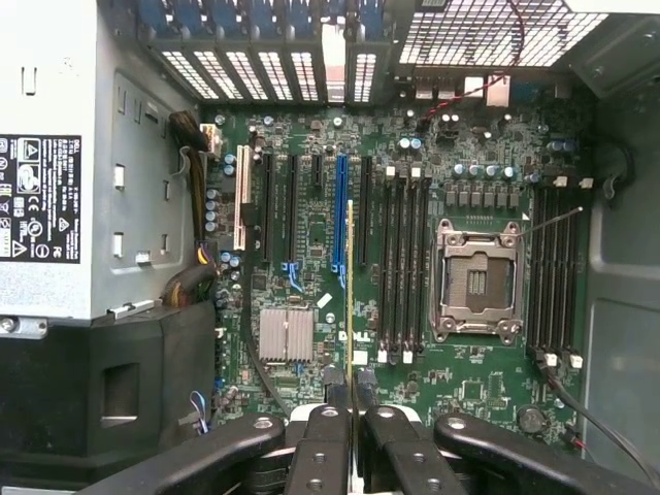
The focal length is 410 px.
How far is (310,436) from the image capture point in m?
0.10

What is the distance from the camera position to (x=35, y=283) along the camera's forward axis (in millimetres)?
204

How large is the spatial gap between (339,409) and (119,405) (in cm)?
16.2

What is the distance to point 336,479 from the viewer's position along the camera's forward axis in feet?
0.25

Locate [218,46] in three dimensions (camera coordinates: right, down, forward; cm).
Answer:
(-6.7, -12.4, 24.3)

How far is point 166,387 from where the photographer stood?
23.8cm

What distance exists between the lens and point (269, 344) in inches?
13.31

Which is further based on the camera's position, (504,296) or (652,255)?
(504,296)

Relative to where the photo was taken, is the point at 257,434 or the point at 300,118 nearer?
the point at 257,434

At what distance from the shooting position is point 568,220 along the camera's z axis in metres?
0.33

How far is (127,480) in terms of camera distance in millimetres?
76

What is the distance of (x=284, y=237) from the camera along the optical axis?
34.3 cm

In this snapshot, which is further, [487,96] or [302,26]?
[487,96]

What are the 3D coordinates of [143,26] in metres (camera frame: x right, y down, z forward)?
(-0.108, -0.132, 0.234)

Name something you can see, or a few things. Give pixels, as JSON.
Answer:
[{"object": "ram", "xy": [351, 279]}]

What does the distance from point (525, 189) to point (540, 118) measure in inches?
2.38

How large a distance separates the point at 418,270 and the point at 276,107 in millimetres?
181

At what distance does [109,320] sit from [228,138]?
187 millimetres
